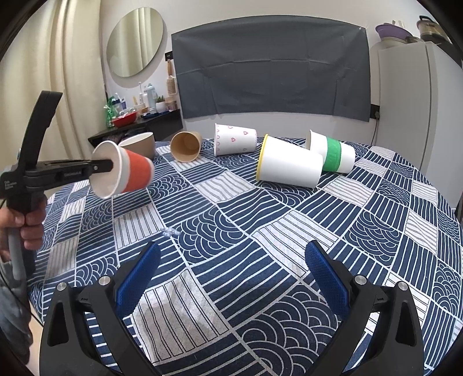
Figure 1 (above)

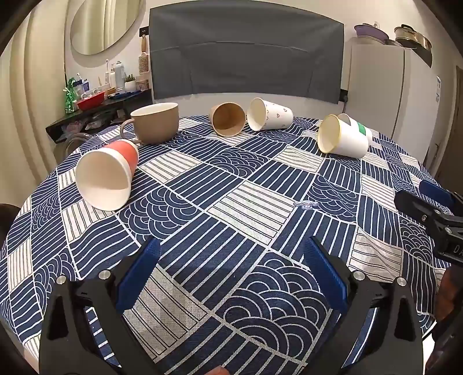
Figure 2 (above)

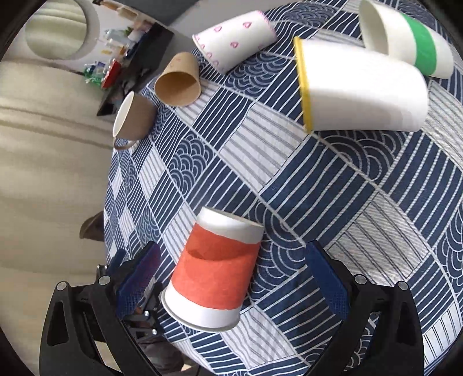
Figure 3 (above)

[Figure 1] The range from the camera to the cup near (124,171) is 7.5 in.
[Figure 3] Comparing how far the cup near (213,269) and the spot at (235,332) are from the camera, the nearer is the cup near (213,269).
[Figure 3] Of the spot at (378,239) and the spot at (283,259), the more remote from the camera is the spot at (283,259).
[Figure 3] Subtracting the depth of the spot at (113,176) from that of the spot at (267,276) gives -12.0 in.
